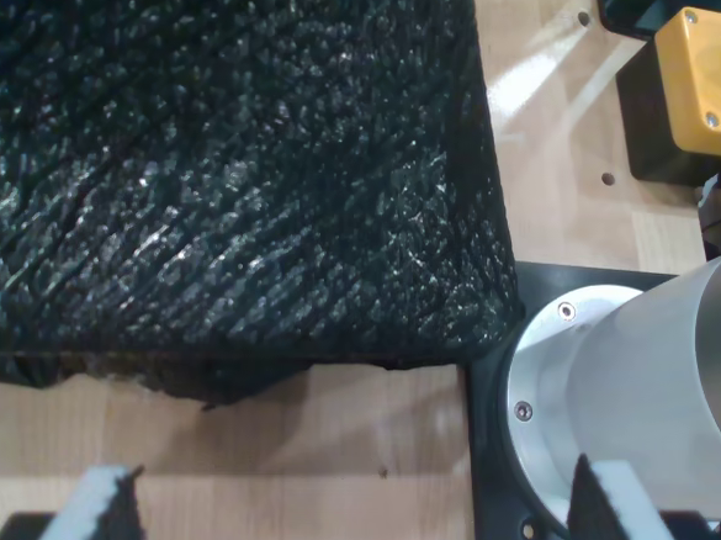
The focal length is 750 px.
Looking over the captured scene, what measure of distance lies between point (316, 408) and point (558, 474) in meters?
0.10

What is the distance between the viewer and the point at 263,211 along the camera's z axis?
0.23 metres

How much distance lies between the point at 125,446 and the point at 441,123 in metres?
0.17

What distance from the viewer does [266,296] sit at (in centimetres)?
22.4

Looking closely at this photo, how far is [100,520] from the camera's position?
0.11m

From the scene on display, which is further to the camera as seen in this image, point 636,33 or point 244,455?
point 636,33

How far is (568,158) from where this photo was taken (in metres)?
0.39

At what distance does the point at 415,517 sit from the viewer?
0.31 meters

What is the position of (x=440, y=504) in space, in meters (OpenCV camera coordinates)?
(0.034, 0.099, 0.318)

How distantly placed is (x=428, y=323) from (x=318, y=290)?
0.04 meters

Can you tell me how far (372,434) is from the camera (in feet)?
1.05

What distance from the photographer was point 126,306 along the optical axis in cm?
21.4

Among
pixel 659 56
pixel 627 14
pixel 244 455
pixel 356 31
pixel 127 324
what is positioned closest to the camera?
pixel 127 324

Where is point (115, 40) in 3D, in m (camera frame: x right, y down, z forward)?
(-0.075, -0.071, 0.235)

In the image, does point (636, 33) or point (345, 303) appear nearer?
point (345, 303)

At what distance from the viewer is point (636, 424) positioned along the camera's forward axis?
10.32 inches

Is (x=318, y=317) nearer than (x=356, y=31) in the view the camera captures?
Yes

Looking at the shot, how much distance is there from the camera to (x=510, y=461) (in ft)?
1.05

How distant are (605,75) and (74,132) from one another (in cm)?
29.1

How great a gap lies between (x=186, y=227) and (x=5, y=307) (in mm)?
53

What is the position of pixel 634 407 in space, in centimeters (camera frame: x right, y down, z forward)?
(9.7, 4.9, 26.5)

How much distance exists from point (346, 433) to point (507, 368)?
7.7 centimetres

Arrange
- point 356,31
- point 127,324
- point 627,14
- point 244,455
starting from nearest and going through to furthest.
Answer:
point 127,324, point 356,31, point 244,455, point 627,14
